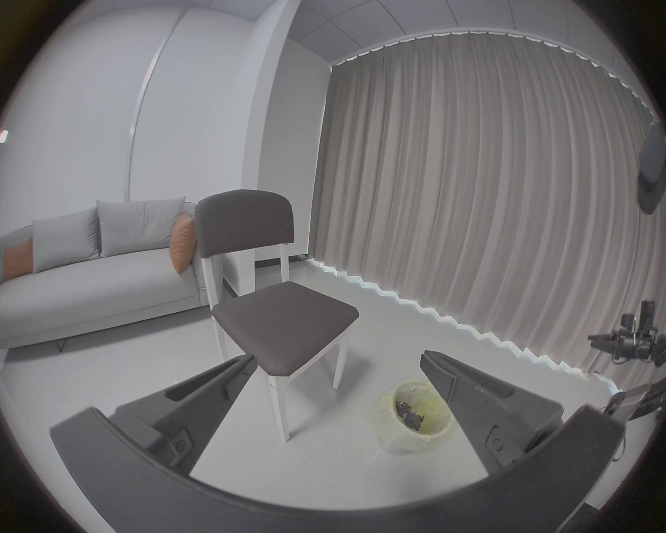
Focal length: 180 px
From where this photo was taken, how far away is point [297, 159] in cm? Number only.
Answer: 196
From the camera, how far is point [387, 161] in cm? Number only.
Answer: 157
Tell me the distance from the camera to point [235, 294]. Use cm. Number only.
Answer: 132
point [235, 199] or point [459, 139] nearer to camera
Answer: point [235, 199]
How far back from the lens is point [341, 426] in cm? Number only.
Answer: 57
Distance between point [387, 161] and point [459, 139] please
Use cm. Number only.
Answer: 70
Quick check: how far is point [297, 159] from point [235, 294] in cm? Number only.
Answer: 169
What's the range from the camera to point [424, 155] in cm? Number only.
Answer: 132
